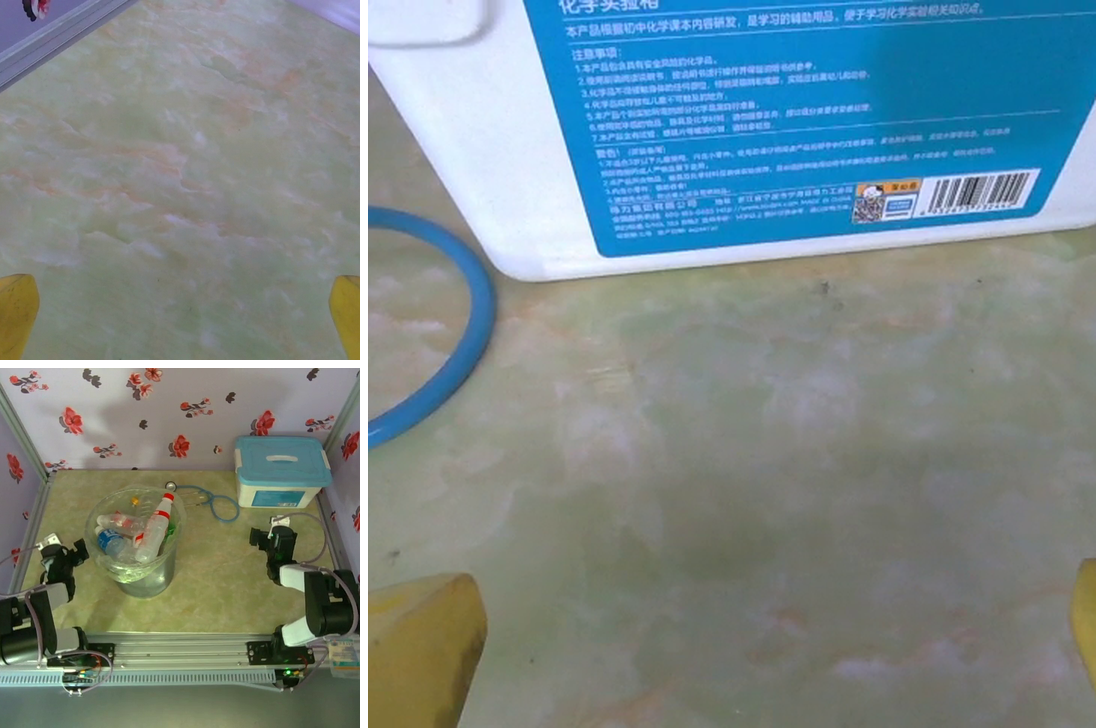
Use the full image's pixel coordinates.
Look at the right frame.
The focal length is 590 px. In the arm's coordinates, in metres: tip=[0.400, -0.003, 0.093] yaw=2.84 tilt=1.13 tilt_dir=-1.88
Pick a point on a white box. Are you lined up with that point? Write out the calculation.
White box: at (776, 137)
Going straight down, the gripper lands at: (774, 698)
Error right in the image ≈ 0.003 m
Error up in the image ≈ 0.154 m
Image right, in the arm's axes = (cos(yaw), sin(yaw)) = (cos(2.84), sin(2.84)) = (-0.955, 0.297)
Image up, in the arm's axes = (-sin(yaw), cos(yaw)) = (-0.297, -0.955)
Move = error right · image right + error up · image up = 0.003 · (-0.955, 0.297) + 0.154 · (-0.297, -0.955) = (-0.049, -0.146) m
Target = tip + move = (0.400, -0.003) + (-0.049, -0.146) = (0.351, -0.149) m
Length of the move = √((-0.049)² + (-0.146)²) = 0.154 m
Lined up (within 0.02 m)? 0.154 ≥ 0.02, so no
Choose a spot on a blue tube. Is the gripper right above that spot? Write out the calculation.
Blue tube: at (382, 335)
Going straight down, the gripper lands at: (774, 698)
Error right in the image ≈ -0.151 m
Error up in the image ≈ 0.126 m
Image right, in the arm's axes = (cos(yaw), sin(yaw)) = (cos(2.84), sin(2.84)) = (-0.955, 0.297)
Image up, in the arm's axes = (-sin(yaw), cos(yaw)) = (-0.297, -0.955)
Move = error right · image right + error up · image up = -0.151 · (-0.955, 0.297) + 0.126 · (-0.297, -0.955) = (0.107, -0.165) m
Target = tip + move = (0.400, -0.003) + (0.107, -0.165) = (0.507, -0.168) m
Length of the move = √(0.107² + (-0.165)²) = 0.197 m
Lined up (within 0.02 m)? 0.197 ≥ 0.02, so no
